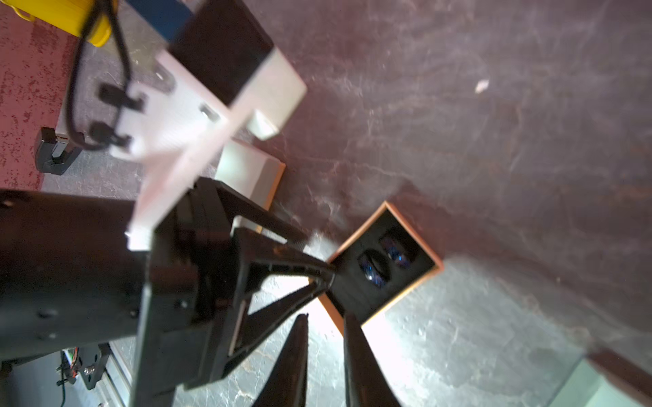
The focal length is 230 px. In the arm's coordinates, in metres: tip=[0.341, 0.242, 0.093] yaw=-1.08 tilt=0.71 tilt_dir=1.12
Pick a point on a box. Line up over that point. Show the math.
Box: at (354, 294)
Going straight down, the gripper lands at: (367, 289)
Gap right in the picture ≈ -0.009 m
Gap up in the picture ≈ -0.004 m
Picture right, in the arm's axes = (cos(yaw), sin(yaw)) = (cos(-1.08), sin(-1.08)) = (0.471, -0.882)
Picture up, in the arm's axes = (-sin(yaw), cos(yaw)) = (0.882, 0.471)
Move = gap right × picture right + gap up × picture up = -0.009 × (0.471, -0.882) + (-0.004) × (0.882, 0.471) = (-0.008, 0.006) m
New position = tip + move = (0.341, 0.242) + (-0.008, 0.006) = (0.333, 0.248) m
Length of the move = √((-0.008)² + 0.006²) = 0.010 m
Lined up before moving (within 0.02 m)? 0.010 < 0.02, so yes
